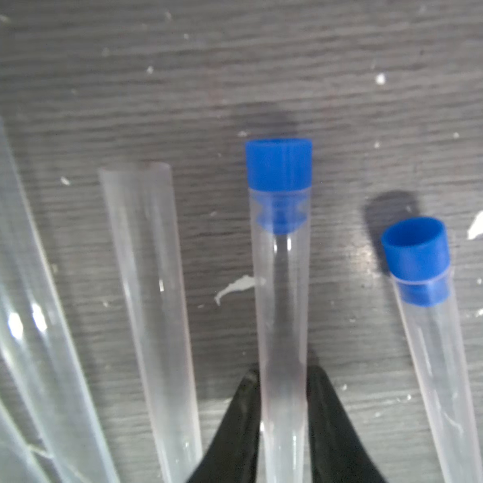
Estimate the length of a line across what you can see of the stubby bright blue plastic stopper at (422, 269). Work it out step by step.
Physical span ≈ 2.3 cm
Edges: (409, 219), (432, 305)
Span in pixels = sqrt((432 - 409)^2 + (305 - 219)^2) = 89 px
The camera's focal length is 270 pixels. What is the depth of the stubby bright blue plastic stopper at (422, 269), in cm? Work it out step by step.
Distance = focal length * physical span / span in pixels = 270 * 2.3 / 89 = 7.0 cm
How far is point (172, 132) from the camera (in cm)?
6.8
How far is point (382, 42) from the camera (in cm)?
6.3
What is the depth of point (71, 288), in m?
0.082
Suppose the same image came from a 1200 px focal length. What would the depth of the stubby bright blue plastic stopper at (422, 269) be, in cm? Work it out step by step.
Distance = focal length * physical span / span in pixels = 1200 * 2.3 / 89 = 31.0 cm
